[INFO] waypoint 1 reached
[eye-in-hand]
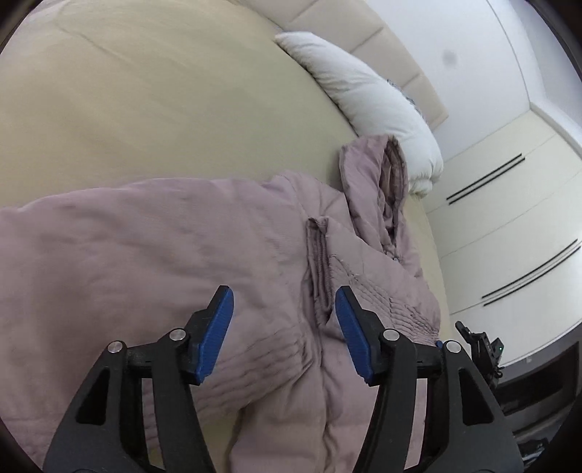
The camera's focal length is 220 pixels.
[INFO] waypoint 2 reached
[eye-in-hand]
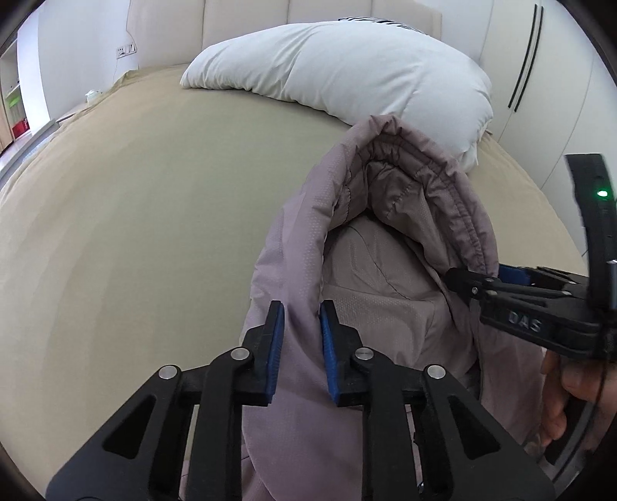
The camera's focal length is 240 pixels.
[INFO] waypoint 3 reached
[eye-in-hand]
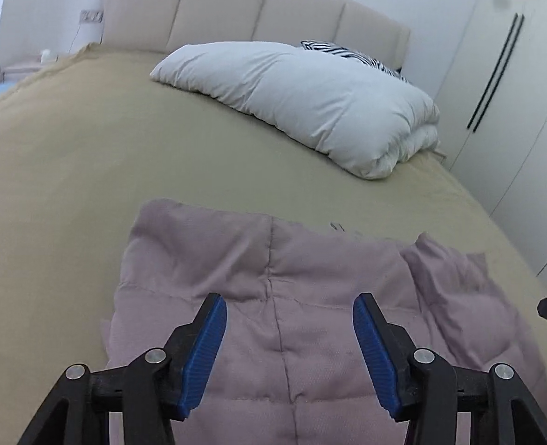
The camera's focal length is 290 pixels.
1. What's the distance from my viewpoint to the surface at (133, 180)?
37.6 cm
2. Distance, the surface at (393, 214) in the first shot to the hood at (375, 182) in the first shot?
11.3 cm
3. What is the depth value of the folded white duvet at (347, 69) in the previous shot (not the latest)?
31.7 cm
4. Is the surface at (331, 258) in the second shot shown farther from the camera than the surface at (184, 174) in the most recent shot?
no
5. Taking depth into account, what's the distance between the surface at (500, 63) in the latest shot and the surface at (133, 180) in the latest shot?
203.5 cm
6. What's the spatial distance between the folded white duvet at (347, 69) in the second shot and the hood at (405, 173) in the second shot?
28.2 cm
